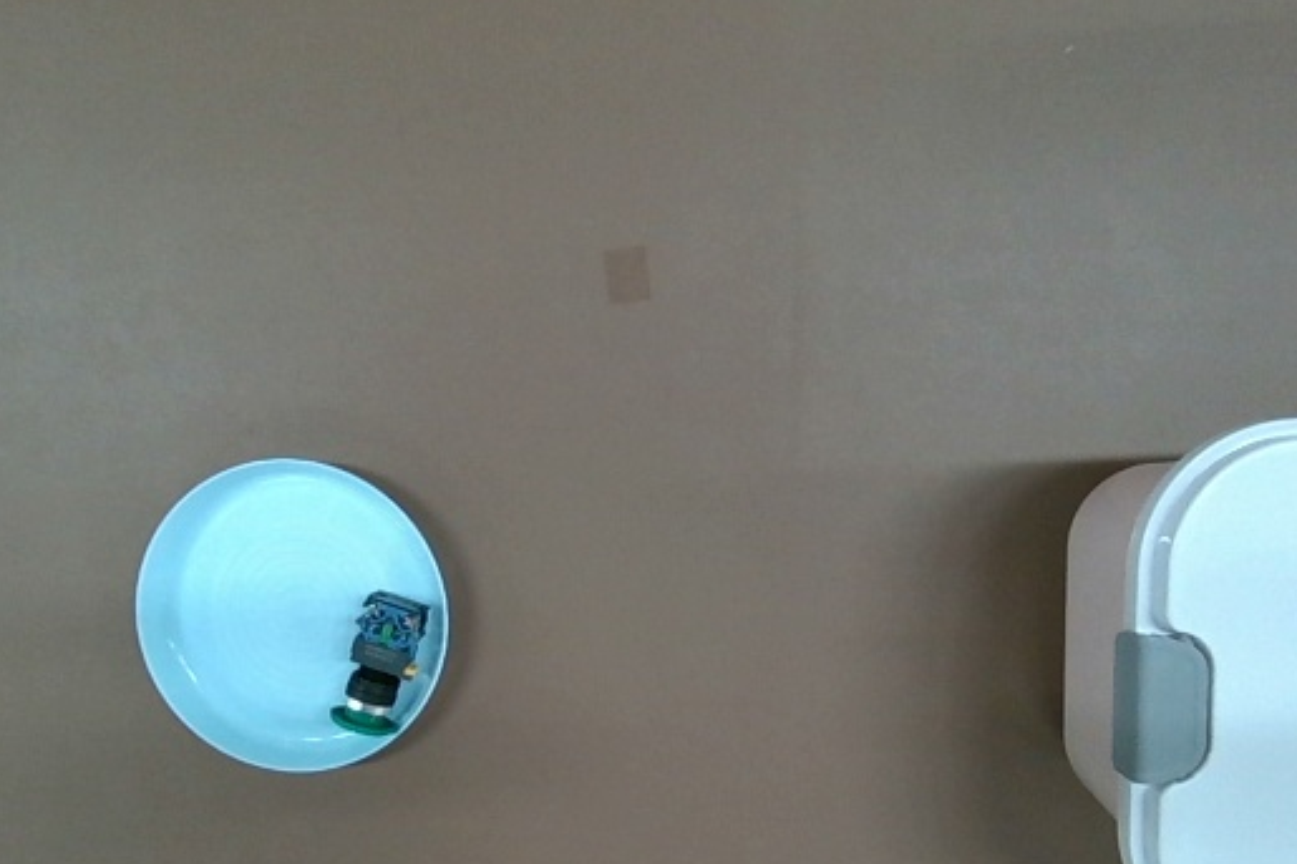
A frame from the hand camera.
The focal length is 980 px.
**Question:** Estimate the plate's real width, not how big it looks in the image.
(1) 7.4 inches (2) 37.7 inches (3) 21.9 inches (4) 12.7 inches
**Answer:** 1

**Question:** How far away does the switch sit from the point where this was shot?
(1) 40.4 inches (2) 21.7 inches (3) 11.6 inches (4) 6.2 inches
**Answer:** 2

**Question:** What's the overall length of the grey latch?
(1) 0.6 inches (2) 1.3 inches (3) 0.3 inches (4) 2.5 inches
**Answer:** 4

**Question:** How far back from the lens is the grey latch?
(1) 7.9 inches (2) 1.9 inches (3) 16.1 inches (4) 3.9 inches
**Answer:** 3

